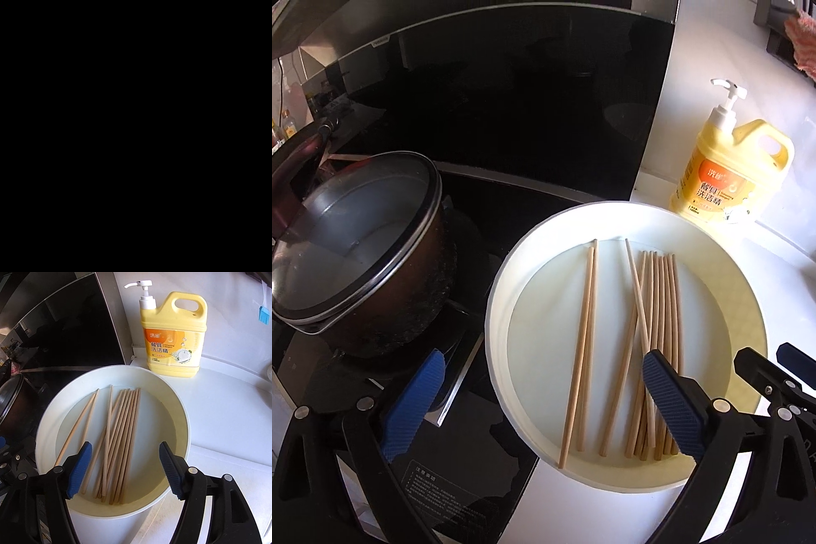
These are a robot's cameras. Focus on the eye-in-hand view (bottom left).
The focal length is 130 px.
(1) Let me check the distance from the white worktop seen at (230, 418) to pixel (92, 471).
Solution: 31.9 cm
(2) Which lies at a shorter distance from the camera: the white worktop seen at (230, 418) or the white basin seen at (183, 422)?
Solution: The white basin
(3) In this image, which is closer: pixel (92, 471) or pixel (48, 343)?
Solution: Pixel (92, 471)
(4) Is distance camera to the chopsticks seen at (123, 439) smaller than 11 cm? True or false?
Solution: False
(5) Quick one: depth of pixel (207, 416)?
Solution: 25.7 cm
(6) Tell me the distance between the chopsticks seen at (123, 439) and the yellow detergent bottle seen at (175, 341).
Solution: 22.5 cm
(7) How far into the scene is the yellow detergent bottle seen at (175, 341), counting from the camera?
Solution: 23.6 cm
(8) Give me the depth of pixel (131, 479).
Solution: 19.4 cm
